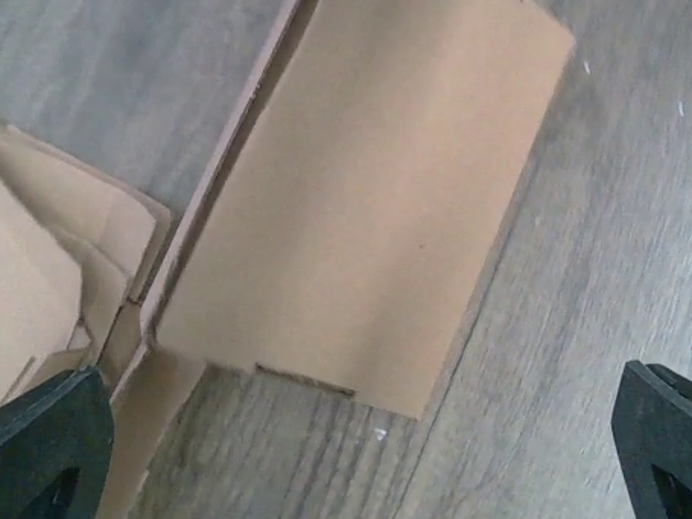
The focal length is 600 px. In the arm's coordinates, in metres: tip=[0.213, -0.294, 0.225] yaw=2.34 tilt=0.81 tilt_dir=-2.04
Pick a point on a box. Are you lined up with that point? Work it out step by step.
Box: at (333, 241)
Spot straight below the gripper: (507, 385)
Gap right in the picture: about -0.056 m
Gap up in the picture: about 0.058 m
Picture right, in the arm's axes = (cos(yaw), sin(yaw)) = (cos(2.34), sin(2.34)) = (-0.696, 0.718)
Picture up, in the arm's axes = (-sin(yaw), cos(yaw)) = (-0.718, -0.696)
Move = gap right * picture right + gap up * picture up = -0.056 * (-0.696, 0.718) + 0.058 * (-0.718, -0.696) = (-0.003, -0.081) m
Goal = tip + move = (0.213, -0.294) + (-0.003, -0.081) = (0.210, -0.375) m
Length of the move = sqrt((-0.003)^2 + (-0.081)^2) = 0.081 m
Lined up (within 0.02 m)? 0.081 >= 0.02, so no
